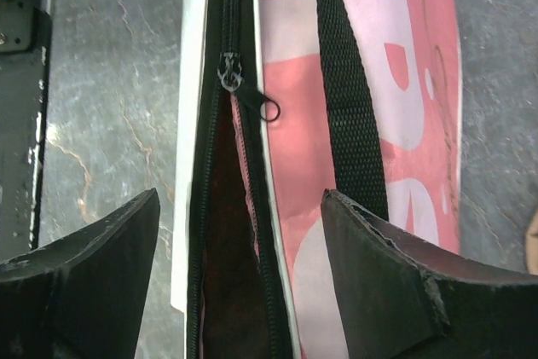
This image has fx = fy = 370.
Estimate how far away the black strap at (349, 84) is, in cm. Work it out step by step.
Real span ≈ 1.7 cm
Endpoints: (324, 88), (366, 82)
Apparent span = √((366 − 324)² + (88 − 82)²) = 42 px
Distance = focal length × real span ÷ apparent span = 370 × 1.7 ÷ 42 = 15.0 cm
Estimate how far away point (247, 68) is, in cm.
14.1
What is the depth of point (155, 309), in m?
0.325
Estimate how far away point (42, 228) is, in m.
0.355
